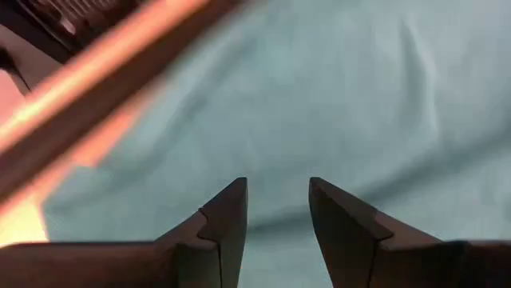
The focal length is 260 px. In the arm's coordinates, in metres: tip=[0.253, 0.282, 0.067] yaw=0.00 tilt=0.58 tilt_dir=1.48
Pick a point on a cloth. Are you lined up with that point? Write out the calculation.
Cloth: pixel (278, 192)
Spot straight below the gripper: (267, 197)
Gap right in the image ≈ 0.007 m
Gap up in the image ≈ 0.004 m
Image right, in the arm's axes = (cos(yaw), sin(yaw)) = (cos(0.00), sin(0.00)) = (1.000, 0.000)
Image up, in the arm's axes = (-sin(yaw), cos(yaw)) = (0.000, 1.000)
Move = gap right × image right + gap up × image up = 0.007 × (1.000, 0.000) + 0.004 × (0.000, 1.000) = (0.007, 0.004) m
New position = tip + move = (0.253, 0.282) + (0.007, 0.004) = (0.260, 0.286) m
Length of the move = √(0.007² + 0.004²) = 0.008 m
Lined up (within 0.02 m)? 0.008 < 0.02, so yes
